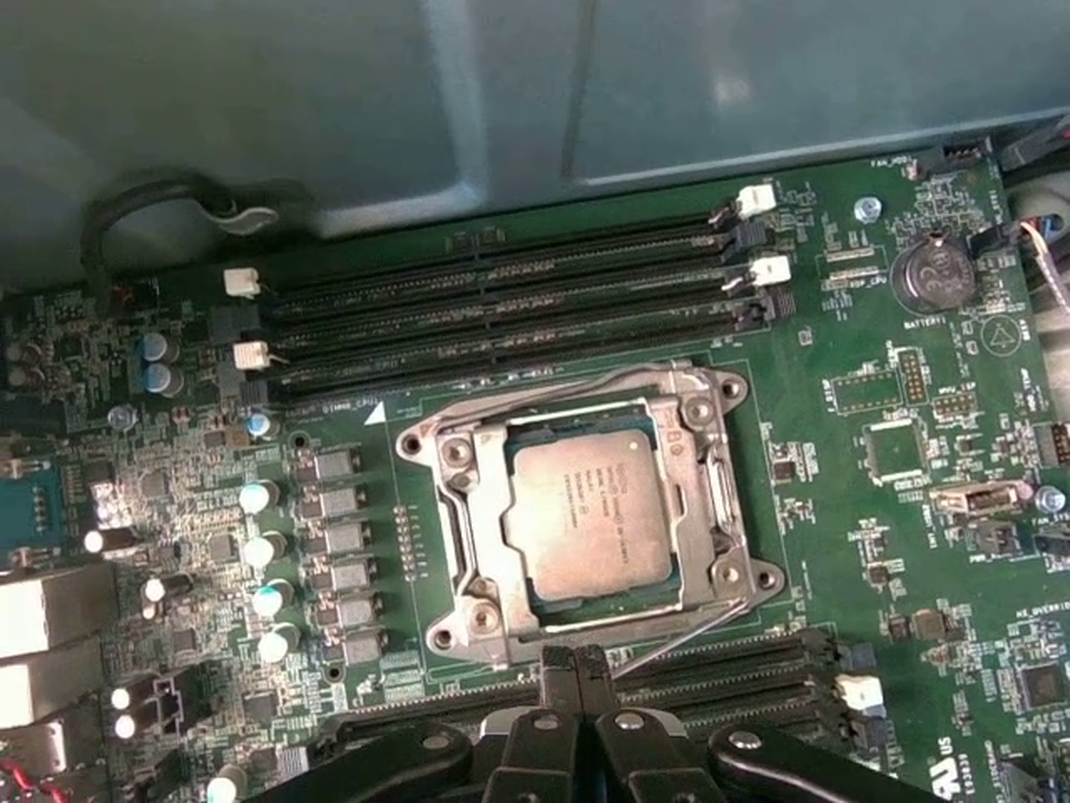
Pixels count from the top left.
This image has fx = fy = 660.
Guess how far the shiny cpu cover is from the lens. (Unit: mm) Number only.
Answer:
183
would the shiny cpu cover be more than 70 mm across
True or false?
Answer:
false
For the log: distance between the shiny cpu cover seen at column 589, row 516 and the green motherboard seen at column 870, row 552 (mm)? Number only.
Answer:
84
